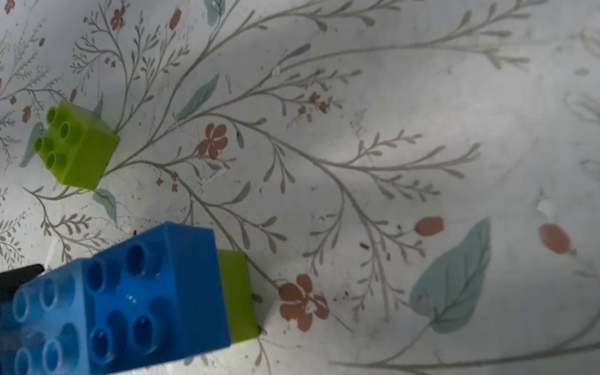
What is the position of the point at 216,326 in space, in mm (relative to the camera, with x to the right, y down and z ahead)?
(-23, 34, 98)

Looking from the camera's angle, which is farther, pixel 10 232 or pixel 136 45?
pixel 10 232

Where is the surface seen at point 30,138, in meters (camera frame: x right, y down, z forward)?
(-0.177, -0.030, 0.239)

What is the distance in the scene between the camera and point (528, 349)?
0.343 feet

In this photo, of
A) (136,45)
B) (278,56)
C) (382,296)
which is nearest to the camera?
(382,296)

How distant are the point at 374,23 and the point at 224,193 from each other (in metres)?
0.083

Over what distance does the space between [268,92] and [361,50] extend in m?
0.039

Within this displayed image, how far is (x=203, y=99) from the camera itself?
0.174m

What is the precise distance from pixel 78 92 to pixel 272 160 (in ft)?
0.478

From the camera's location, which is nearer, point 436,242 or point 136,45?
point 436,242

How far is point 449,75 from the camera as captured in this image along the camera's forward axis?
127mm

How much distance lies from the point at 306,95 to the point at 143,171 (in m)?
0.090

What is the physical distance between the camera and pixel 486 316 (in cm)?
11.0

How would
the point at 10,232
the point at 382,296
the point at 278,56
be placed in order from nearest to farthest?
1. the point at 382,296
2. the point at 278,56
3. the point at 10,232

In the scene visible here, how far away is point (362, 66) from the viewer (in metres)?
0.141

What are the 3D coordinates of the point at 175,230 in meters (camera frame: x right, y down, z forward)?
(-0.032, 0.010, 0.095)

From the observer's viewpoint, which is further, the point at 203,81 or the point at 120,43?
the point at 120,43

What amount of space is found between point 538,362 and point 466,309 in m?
0.020

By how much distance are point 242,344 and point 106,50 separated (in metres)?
0.172

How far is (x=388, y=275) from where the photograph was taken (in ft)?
0.406

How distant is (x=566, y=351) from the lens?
0.332 feet

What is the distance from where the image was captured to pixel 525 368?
0.342 feet

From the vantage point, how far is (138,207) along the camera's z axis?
181 millimetres
